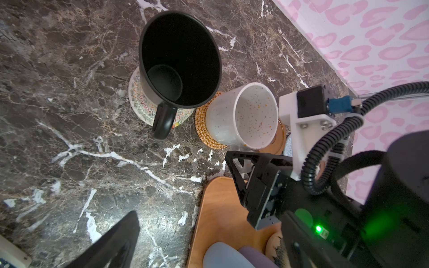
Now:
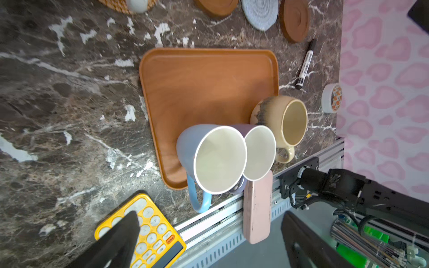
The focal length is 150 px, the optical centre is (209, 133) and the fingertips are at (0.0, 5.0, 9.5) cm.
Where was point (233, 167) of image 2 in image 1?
out of view
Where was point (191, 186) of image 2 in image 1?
out of view
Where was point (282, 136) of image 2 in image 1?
out of view
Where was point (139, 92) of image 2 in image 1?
[196, 203]
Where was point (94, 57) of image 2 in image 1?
[180, 172]
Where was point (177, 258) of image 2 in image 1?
out of view
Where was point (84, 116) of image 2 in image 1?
[152, 214]
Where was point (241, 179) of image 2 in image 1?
out of view
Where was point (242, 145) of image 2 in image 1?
out of view
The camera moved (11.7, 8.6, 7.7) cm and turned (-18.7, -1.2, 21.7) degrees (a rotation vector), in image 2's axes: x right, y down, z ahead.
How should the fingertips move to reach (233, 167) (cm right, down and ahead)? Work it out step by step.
Same point in image 1: out of view, so can't triangulate
Depth by eye ~ 21.8 cm
Right of the camera ~ 3.5 cm
Down from the camera ~ 4.6 cm
From the fingertips = (right, down, depth) - fingertips = (3.5, 4.6, 21.8) - (0.0, 5.0, 9.5) = (3.5, -0.4, 12.3) cm
Between the fingers? no
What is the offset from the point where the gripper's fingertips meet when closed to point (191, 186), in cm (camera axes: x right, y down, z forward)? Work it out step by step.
Same point in image 1: out of view, so can't triangulate
Depth by eye ~ 23.1 cm
Right of the camera ~ -2.8 cm
Down from the camera ~ 7.5 cm
From the fingertips = (right, down, depth) - fingertips = (-2.8, 7.5, 23.1) - (0.0, 5.0, 9.5) = (-2.8, 2.5, 13.6) cm
Between the fingers? no
